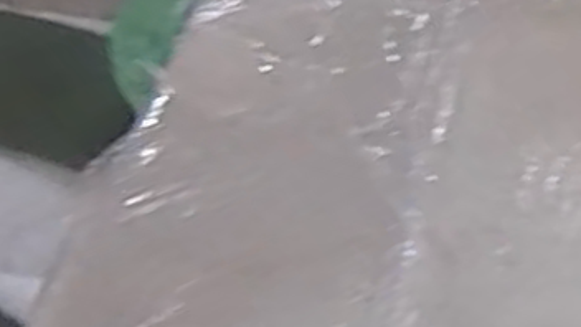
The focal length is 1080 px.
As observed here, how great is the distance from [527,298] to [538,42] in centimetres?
24.1

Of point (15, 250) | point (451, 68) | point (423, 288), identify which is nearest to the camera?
point (423, 288)

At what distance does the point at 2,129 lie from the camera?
1716mm

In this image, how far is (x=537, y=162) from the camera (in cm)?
86.5

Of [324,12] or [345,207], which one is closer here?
[345,207]

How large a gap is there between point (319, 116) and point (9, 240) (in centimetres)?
85.8

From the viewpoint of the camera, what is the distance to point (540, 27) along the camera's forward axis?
3.081 feet

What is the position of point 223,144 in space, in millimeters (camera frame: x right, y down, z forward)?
(-56, -16, 908)

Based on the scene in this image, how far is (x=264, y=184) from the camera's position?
0.876m

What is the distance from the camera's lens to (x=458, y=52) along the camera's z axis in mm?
922

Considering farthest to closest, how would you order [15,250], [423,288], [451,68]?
[15,250]
[451,68]
[423,288]

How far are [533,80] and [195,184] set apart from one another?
0.296 meters

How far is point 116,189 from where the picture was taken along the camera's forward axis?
0.883m

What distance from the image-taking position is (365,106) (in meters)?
0.901

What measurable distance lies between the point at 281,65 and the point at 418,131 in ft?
0.444

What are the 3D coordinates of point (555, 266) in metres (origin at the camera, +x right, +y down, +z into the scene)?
(0.202, 0.078, 0.816)

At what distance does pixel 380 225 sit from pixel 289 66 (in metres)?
0.173

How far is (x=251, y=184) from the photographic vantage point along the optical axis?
0.878 m

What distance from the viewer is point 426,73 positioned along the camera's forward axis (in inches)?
35.79

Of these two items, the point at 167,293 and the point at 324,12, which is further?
the point at 324,12

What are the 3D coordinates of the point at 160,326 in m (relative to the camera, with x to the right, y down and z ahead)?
(-0.097, 0.122, 0.814)

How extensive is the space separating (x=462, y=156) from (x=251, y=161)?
0.173 meters

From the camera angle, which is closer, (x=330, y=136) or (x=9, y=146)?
(x=330, y=136)
